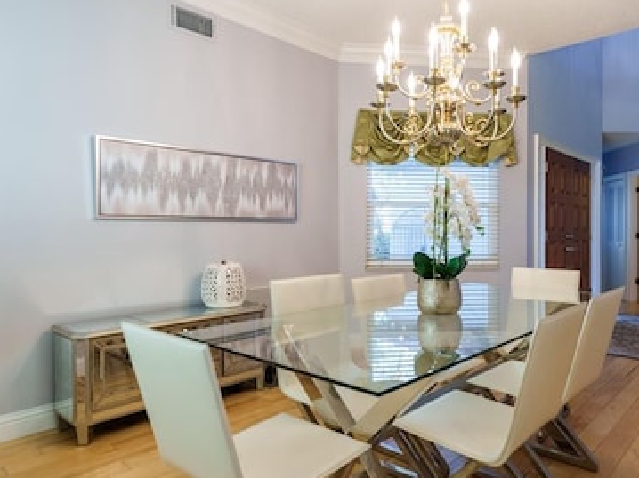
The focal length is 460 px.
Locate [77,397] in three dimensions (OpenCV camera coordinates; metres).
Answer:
(-1.15, 0.79, 2.55)

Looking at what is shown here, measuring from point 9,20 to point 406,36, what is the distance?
2.53 m

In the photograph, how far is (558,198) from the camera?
4.69 meters

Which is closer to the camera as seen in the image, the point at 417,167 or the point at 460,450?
the point at 460,450

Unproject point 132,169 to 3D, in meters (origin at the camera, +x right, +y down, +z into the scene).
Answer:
(-1.05, -0.40, 3.00)

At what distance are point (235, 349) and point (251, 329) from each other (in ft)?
0.96

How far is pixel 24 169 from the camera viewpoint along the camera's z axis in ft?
8.89

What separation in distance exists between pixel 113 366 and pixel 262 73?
2.20m

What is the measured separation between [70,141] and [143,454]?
169cm

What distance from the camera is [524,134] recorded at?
12.6 ft

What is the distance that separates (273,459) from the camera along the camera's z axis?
1352mm

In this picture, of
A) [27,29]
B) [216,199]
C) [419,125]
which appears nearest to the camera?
[419,125]

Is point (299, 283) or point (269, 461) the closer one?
point (269, 461)

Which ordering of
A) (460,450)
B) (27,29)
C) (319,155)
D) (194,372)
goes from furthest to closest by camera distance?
(319,155)
(27,29)
(460,450)
(194,372)

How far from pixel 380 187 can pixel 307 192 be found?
2.18 feet

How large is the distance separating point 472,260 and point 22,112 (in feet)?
10.5

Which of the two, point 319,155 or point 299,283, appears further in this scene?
point 319,155

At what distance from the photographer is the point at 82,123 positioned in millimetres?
2867

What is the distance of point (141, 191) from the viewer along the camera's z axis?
9.96ft

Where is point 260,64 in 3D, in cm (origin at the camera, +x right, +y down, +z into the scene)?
(-39, -128, 358)

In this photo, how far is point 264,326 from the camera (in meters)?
2.03

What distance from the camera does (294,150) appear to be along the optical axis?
378cm

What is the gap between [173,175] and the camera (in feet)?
10.3
